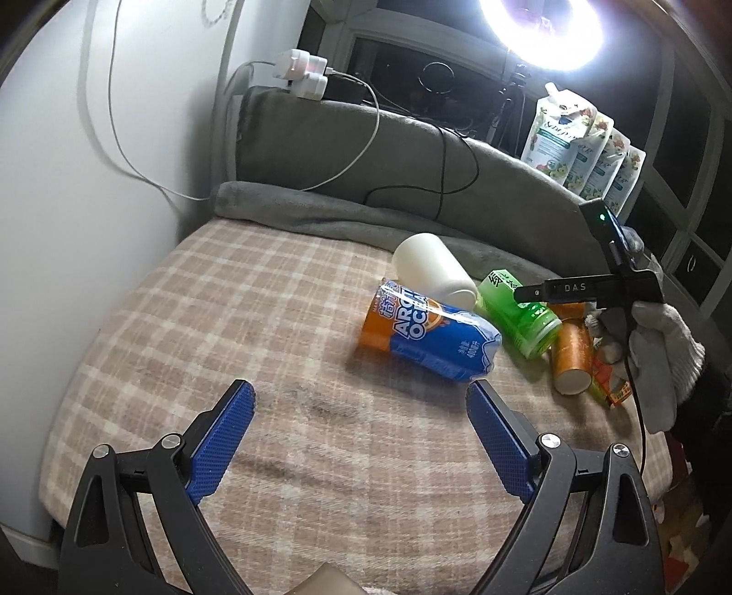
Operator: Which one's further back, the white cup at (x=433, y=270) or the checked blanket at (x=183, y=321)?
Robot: The white cup.
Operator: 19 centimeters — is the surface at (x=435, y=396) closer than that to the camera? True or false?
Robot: False.
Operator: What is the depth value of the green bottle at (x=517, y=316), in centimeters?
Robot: Roughly 30.4 centimeters.
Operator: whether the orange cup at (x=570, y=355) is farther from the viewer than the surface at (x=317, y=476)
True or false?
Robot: True.
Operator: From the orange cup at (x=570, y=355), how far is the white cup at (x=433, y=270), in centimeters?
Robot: Roughly 20.1 centimeters.
